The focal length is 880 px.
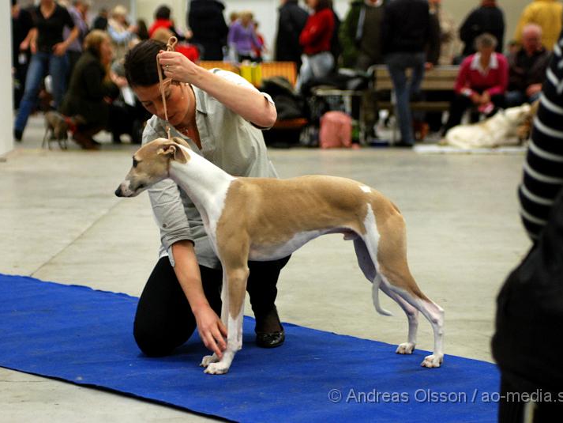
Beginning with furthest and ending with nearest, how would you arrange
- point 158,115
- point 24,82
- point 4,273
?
point 24,82 → point 4,273 → point 158,115

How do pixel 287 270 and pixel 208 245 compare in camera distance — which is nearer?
pixel 208 245

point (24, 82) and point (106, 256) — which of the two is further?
point (24, 82)

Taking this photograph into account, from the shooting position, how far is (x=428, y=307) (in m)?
3.09

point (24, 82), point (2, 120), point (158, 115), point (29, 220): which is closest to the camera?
point (158, 115)

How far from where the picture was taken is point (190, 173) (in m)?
2.91

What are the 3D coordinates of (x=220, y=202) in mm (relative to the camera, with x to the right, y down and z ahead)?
(-202, -31, 2909)

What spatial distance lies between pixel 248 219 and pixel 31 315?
138 centimetres

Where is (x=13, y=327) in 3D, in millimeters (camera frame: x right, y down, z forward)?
(-1108, 479, 3615)

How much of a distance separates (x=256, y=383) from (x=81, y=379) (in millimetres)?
591

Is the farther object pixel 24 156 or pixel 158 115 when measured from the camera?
pixel 24 156

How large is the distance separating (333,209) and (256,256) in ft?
1.02

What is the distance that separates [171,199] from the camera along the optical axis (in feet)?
10.6

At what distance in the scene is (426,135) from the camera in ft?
45.6

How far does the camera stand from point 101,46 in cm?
1066

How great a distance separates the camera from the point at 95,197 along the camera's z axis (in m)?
7.33

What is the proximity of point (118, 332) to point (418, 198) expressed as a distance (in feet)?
13.6

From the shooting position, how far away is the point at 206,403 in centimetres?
271

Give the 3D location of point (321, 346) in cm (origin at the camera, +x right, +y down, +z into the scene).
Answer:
(16, 52, 339)

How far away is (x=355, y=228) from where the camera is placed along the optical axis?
302 centimetres

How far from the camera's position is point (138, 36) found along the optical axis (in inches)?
545

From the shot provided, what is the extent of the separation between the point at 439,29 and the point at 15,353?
10064mm

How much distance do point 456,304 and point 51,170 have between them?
5939 mm
